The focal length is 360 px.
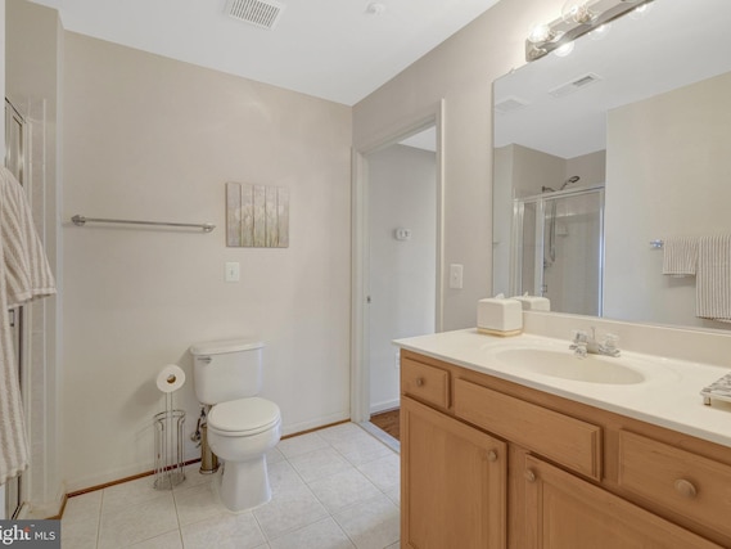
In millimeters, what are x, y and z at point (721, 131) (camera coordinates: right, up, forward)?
(1060, 424, 1025)

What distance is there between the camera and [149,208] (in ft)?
6.94

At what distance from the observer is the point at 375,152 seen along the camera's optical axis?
2.68 metres

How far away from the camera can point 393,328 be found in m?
3.13

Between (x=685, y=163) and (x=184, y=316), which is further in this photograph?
(x=184, y=316)

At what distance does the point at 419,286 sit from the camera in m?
3.25

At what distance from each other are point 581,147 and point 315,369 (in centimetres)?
212

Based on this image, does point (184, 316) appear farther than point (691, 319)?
Yes

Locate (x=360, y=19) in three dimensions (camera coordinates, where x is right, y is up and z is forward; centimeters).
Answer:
(-2, 125, 178)

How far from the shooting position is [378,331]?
3064mm

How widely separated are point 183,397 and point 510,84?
7.99ft

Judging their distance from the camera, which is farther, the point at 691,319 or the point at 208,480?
the point at 208,480

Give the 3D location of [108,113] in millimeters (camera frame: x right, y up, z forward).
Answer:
(-1372, 861, 2011)

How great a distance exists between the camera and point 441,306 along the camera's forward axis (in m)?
1.99

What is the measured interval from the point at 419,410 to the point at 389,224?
200 centimetres

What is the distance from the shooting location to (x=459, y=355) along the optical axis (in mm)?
1187

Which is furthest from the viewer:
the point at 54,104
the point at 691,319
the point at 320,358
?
the point at 320,358

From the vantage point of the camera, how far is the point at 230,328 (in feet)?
7.64

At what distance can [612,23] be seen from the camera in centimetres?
127

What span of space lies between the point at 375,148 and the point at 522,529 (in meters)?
2.25

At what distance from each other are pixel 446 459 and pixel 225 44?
228cm

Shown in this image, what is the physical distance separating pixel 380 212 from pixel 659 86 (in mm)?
2053

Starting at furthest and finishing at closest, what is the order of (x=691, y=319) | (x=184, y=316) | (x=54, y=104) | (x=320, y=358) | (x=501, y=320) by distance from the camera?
(x=320, y=358)
(x=184, y=316)
(x=54, y=104)
(x=501, y=320)
(x=691, y=319)
